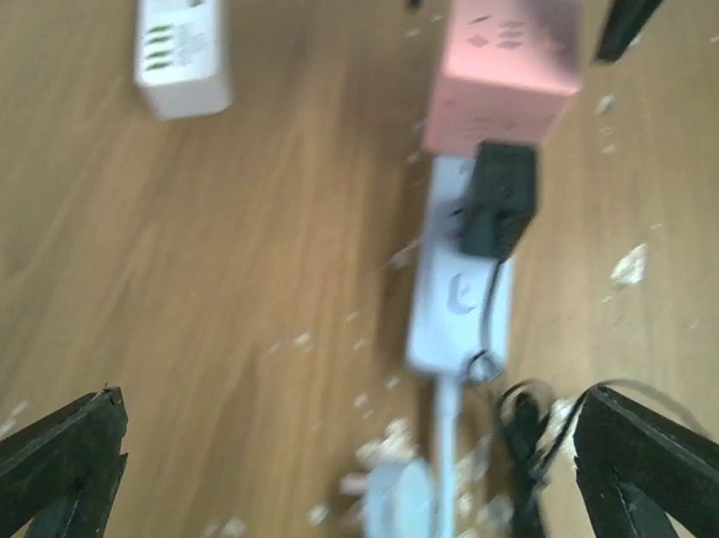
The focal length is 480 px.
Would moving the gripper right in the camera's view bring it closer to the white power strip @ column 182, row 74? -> no
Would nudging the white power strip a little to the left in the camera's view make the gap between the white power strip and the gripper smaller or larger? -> larger
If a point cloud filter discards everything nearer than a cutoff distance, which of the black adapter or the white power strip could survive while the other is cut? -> the white power strip
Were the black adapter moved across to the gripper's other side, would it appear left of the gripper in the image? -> yes
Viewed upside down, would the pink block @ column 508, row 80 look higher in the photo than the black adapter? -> no
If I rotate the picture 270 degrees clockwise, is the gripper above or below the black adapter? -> below
